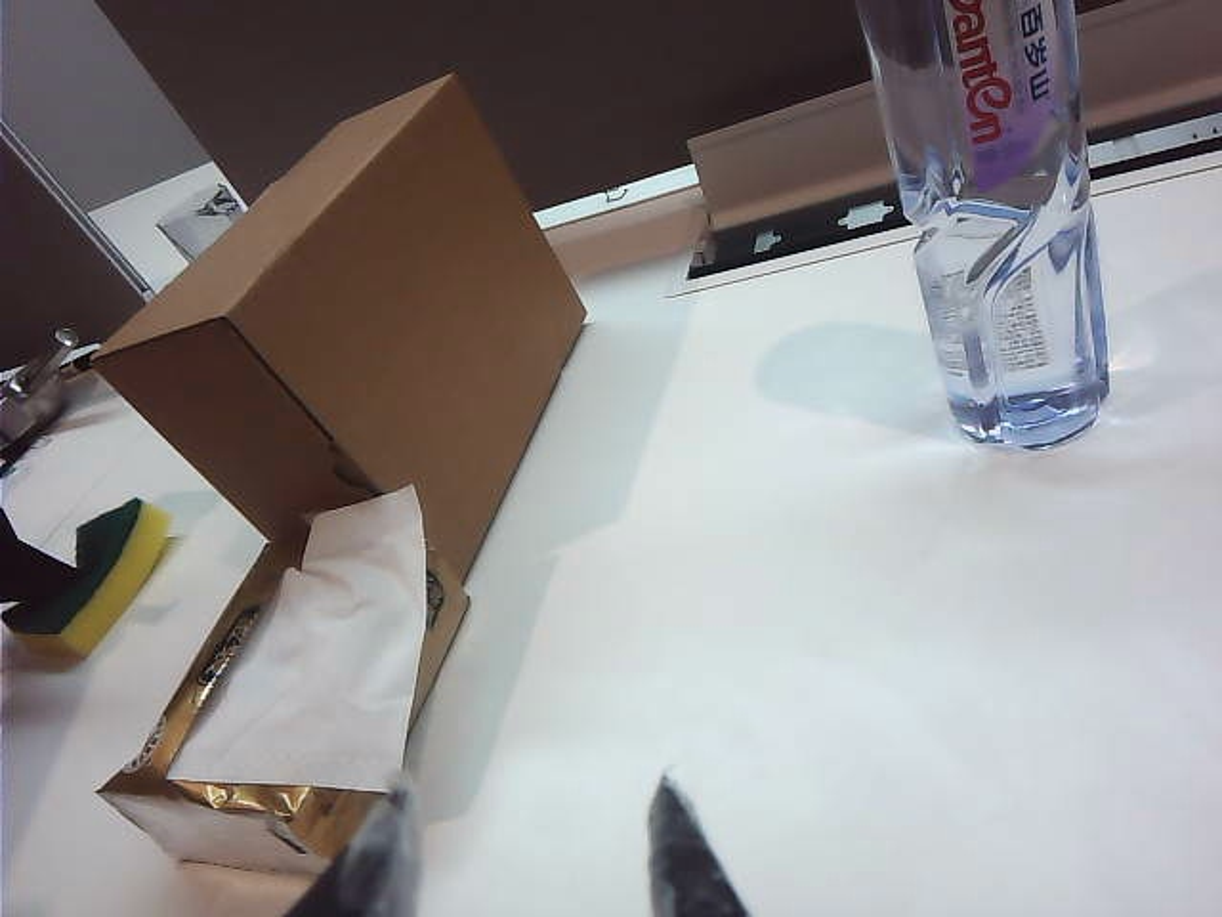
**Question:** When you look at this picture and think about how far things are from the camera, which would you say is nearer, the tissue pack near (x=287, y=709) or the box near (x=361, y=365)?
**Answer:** The tissue pack is closer.

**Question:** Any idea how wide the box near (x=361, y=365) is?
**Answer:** Around 0.238 meters, I'd say.

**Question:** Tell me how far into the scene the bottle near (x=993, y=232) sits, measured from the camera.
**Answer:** It's 0.297 meters away.

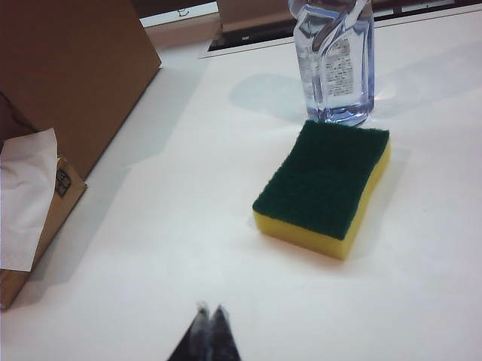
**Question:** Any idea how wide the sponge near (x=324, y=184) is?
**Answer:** Around 0.070 meters, I'd say.

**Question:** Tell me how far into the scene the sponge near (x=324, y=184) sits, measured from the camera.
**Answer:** It's 0.246 meters away.

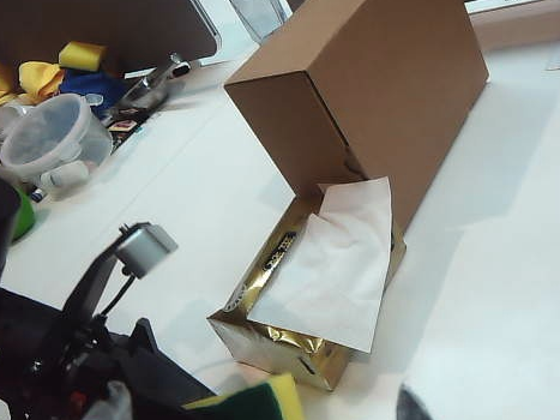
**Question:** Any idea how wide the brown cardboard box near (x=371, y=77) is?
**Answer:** Around 0.242 meters, I'd say.

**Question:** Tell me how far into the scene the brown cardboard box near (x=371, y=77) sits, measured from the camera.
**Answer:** It's 0.419 meters away.

